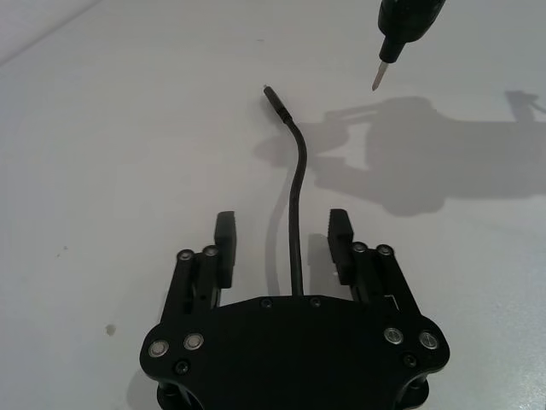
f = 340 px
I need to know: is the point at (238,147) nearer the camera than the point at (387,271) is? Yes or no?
no
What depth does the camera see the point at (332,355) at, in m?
~0.094 m
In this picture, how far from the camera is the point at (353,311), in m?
~0.107 m
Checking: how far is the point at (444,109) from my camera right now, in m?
~0.239 m
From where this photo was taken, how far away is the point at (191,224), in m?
~0.213 m
